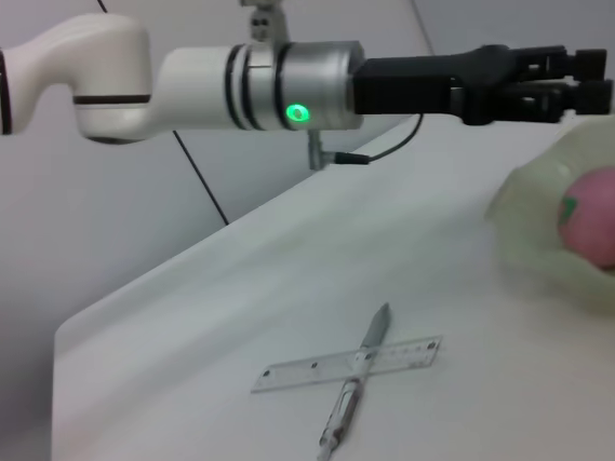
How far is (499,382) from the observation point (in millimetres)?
391

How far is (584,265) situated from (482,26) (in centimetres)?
47.7

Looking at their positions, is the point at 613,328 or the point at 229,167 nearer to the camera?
the point at 613,328

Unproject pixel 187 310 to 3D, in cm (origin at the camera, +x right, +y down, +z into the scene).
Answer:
(-12.4, 8.3, 68.2)

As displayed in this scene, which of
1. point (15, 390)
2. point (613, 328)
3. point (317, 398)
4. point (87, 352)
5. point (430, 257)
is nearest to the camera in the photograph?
point (613, 328)

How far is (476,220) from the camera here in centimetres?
57.6

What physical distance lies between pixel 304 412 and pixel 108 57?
276mm

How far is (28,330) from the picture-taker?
0.82 m

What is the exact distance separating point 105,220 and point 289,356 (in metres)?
0.40

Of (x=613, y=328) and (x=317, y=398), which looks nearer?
(x=613, y=328)

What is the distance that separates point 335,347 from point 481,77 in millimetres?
230

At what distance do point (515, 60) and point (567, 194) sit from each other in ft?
0.35

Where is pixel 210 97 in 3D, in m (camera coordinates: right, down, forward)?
(-0.064, -0.088, 0.435)

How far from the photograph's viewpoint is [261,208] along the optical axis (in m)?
0.86

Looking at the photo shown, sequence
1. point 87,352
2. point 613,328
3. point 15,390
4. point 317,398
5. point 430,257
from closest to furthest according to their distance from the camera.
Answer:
point 613,328 < point 317,398 < point 430,257 < point 87,352 < point 15,390

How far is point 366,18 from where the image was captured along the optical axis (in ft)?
2.81

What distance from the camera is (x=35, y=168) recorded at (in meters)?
0.78

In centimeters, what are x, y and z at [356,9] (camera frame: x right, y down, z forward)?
(6.3, -28.5, 85.0)

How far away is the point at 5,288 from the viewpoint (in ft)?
2.62

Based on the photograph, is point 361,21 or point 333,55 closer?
point 333,55

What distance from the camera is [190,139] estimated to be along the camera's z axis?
840 mm

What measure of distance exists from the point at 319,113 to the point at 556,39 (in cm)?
36.0

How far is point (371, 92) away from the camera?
412 mm
